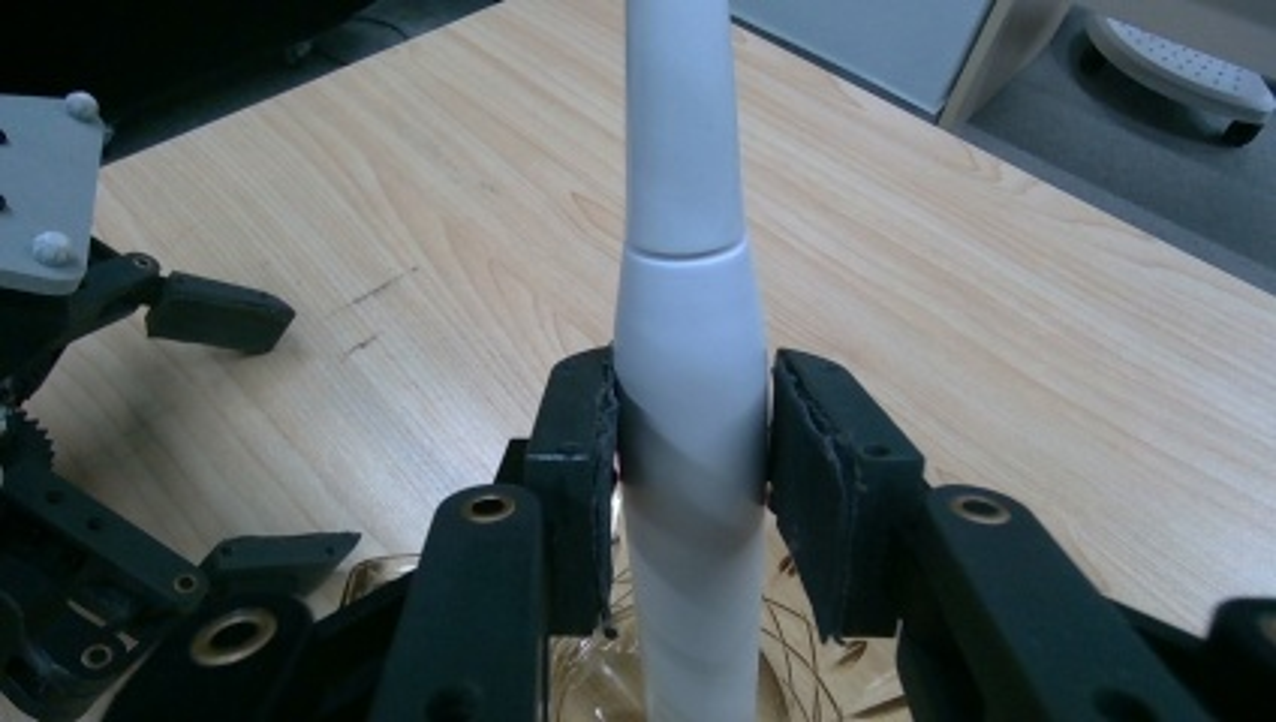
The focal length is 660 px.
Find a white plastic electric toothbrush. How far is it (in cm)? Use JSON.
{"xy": [687, 308], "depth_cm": 7.9}
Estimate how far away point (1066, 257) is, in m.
0.299
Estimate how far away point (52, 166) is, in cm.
12.8
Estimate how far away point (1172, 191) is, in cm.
123.0
